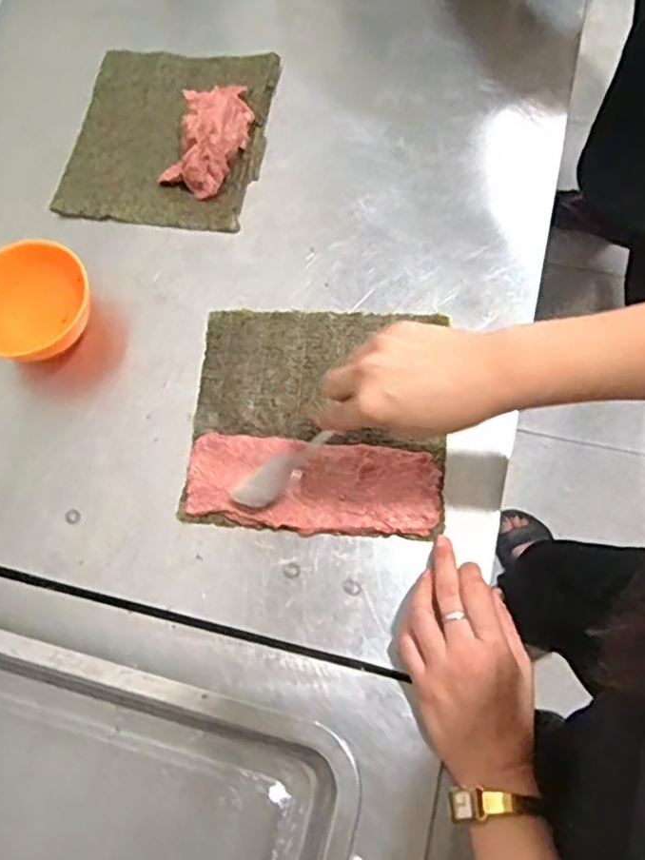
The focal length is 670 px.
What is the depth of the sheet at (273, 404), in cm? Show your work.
Endpoints: (190, 451), (446, 451)
Real span: about 20.0 cm
Span in pixels = 446 - 190 = 256 px
Distance = focal length * real span / span in pixels = 670 * 20.0 / 256 = 52.3 cm
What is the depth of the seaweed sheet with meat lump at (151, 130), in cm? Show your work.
Endpoints: (51, 210), (277, 56)
Real span: about 25.7 cm
Span in pixels = sqrt((277 - 51)^2 + (210 - 56)^2) = 273 px
Distance = focal length * real span / span in pixels = 670 * 25.7 / 273 = 63.1 cm
